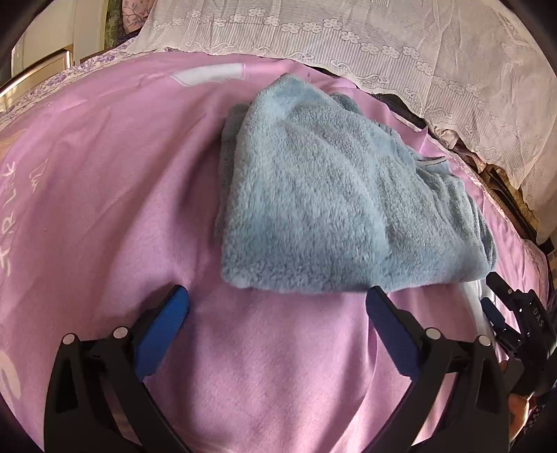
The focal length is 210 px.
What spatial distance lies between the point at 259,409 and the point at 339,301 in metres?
0.072

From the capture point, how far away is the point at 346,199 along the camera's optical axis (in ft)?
0.377

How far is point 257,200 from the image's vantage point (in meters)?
0.102

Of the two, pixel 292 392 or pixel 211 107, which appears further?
pixel 211 107

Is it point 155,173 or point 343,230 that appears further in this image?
point 155,173

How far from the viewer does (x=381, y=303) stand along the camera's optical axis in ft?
0.293

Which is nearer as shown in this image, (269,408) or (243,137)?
(269,408)

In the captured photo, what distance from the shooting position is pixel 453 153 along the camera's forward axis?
441mm

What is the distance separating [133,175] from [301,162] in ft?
0.410

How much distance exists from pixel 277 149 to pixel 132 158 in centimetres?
12.4

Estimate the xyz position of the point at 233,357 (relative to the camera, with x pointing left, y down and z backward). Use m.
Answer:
(0.020, 0.058, -0.083)

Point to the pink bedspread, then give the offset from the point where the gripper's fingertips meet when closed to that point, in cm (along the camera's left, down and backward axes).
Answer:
[104,195], offset (12.6, -5.9, 1.2)

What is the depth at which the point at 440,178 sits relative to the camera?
0.208 meters

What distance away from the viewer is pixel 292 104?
168 mm

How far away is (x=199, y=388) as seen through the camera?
71 mm

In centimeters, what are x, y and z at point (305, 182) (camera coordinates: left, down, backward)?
(-1.6, -2.5, -11.4)

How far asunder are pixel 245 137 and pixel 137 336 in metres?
0.121

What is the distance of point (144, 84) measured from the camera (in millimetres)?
240
